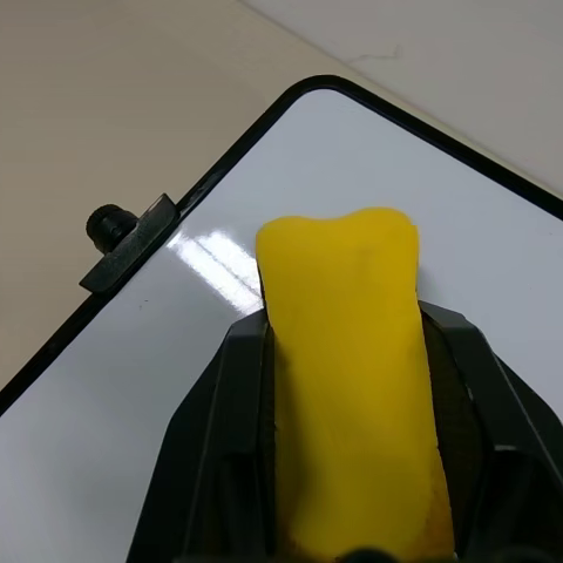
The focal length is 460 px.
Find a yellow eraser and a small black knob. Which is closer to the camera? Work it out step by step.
Yellow eraser: at (361, 481), depth ≈ 8.1 cm
Small black knob: at (108, 225), depth ≈ 12.3 cm
Comparison: 8.1 < 12.3
Closer to the camera: yellow eraser
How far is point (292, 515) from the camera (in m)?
0.08
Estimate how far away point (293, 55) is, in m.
0.17
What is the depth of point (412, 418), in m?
0.08
